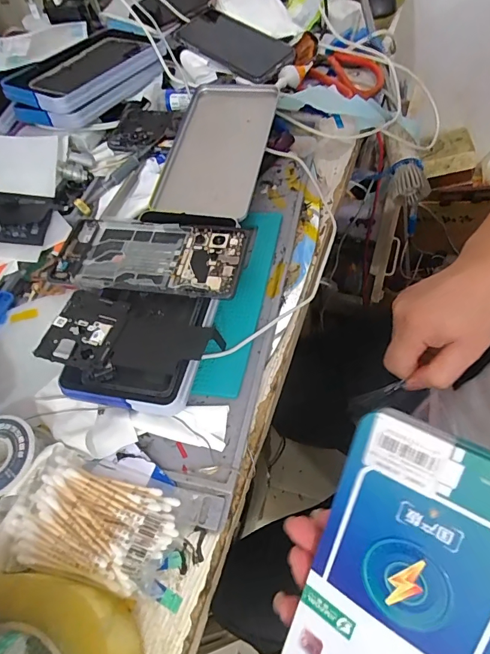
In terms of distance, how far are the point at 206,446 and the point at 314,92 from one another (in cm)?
40.5

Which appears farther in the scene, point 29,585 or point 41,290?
point 41,290

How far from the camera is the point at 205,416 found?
0.950ft

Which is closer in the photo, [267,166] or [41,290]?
[41,290]

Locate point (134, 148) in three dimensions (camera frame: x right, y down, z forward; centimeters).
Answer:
(-12.0, -19.5, 45.6)

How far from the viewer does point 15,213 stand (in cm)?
41.7

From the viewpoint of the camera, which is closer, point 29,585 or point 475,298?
point 29,585

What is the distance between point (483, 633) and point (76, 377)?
285 mm

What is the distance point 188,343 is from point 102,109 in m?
0.340

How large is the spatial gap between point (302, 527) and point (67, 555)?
0.448ft

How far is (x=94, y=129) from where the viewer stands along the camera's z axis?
479 millimetres

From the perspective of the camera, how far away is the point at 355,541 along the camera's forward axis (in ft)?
0.655

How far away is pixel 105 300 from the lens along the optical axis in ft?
1.087

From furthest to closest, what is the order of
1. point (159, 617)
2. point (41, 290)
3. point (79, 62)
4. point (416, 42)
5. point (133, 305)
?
1. point (416, 42)
2. point (79, 62)
3. point (41, 290)
4. point (133, 305)
5. point (159, 617)

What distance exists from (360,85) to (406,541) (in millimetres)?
552

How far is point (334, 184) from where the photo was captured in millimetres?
432

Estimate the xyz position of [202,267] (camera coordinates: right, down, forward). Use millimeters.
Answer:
(-35, -49, 334)

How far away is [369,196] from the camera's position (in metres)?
0.615

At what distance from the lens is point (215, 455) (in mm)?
275

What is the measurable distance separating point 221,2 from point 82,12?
0.624ft

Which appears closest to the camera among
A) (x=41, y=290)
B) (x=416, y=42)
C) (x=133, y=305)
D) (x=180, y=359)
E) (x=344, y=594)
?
(x=344, y=594)

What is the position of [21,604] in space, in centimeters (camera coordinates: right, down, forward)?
(-11.3, 14.2, 20.4)

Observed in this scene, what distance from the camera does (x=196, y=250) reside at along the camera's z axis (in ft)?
1.126
